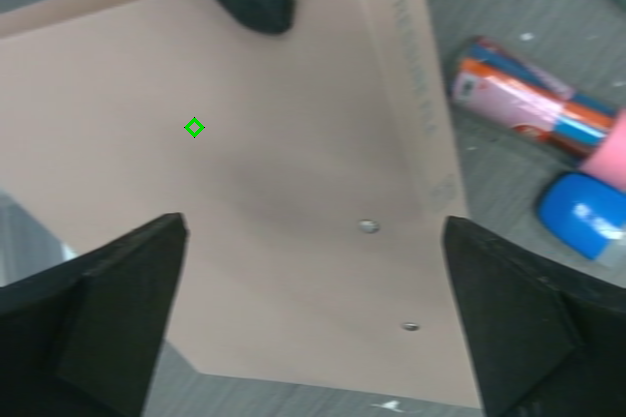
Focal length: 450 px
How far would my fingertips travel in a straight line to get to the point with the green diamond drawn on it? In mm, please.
Roughly 54 millimeters.
